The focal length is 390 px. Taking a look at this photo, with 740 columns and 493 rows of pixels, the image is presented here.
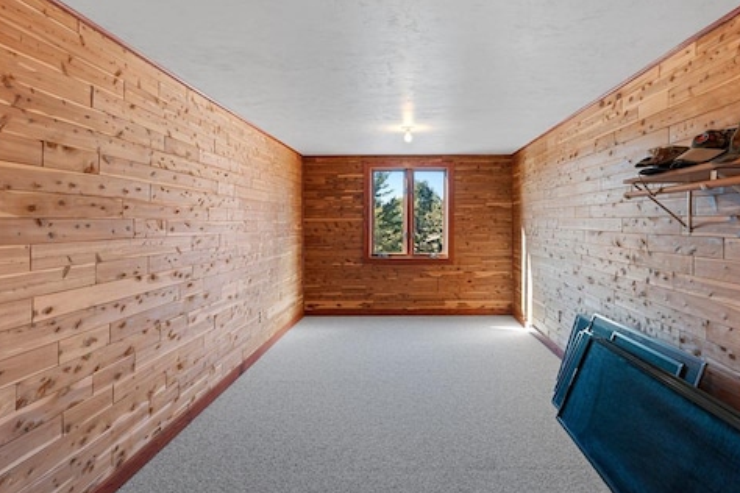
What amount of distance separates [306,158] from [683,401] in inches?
213

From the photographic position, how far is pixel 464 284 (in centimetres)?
599

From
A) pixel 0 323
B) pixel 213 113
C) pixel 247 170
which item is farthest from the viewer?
pixel 247 170

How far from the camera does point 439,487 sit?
213 centimetres

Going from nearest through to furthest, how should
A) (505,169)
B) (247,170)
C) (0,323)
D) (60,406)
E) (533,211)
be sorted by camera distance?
1. (0,323)
2. (60,406)
3. (247,170)
4. (533,211)
5. (505,169)

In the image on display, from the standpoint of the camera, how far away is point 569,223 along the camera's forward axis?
12.3ft

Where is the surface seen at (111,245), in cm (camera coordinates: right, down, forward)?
(-135, -1, 225)

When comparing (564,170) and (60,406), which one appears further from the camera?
(564,170)

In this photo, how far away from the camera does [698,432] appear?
1608 mm

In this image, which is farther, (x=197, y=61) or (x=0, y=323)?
(x=197, y=61)

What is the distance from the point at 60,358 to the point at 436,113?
3.10 metres

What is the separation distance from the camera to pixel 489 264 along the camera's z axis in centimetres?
594

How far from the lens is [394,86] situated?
2846mm

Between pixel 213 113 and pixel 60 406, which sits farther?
pixel 213 113

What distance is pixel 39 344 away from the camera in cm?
183

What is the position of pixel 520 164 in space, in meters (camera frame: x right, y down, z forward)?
(2.17, -1.18, 5.38)

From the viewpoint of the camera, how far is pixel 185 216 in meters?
2.96

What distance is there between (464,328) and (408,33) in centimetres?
408

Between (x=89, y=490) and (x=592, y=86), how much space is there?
393 centimetres

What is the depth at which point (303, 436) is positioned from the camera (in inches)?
107

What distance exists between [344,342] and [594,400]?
9.61 ft

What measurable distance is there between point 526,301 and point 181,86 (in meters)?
4.55

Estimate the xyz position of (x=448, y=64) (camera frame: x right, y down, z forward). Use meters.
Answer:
(0.51, -1.16, 2.42)
